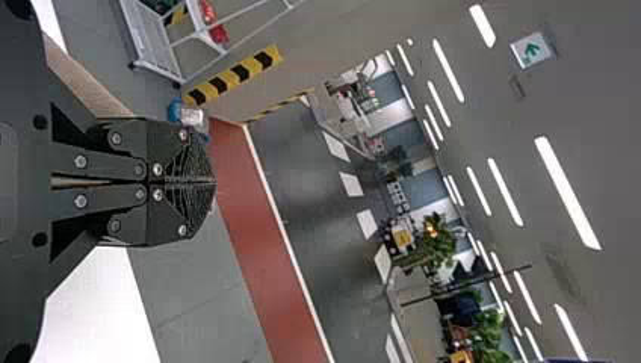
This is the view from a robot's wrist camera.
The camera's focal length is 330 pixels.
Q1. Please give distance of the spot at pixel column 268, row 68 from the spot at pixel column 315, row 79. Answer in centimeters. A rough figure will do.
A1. 52

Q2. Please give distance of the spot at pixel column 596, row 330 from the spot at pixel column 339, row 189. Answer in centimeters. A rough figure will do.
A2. 419

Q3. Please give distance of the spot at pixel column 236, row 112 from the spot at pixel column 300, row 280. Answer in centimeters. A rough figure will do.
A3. 160

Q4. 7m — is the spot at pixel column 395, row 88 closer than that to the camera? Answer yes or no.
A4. No

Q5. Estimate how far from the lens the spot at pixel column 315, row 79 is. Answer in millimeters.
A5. 2735

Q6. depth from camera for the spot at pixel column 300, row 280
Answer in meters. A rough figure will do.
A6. 3.02

